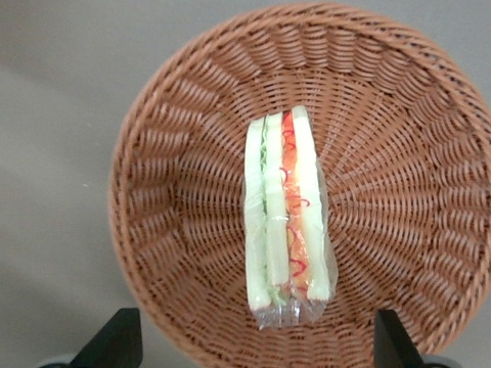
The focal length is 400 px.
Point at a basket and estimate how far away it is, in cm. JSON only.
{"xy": [411, 149], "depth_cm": 31.8}
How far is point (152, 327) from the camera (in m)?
0.365
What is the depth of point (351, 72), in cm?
31.2
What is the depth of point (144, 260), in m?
0.310
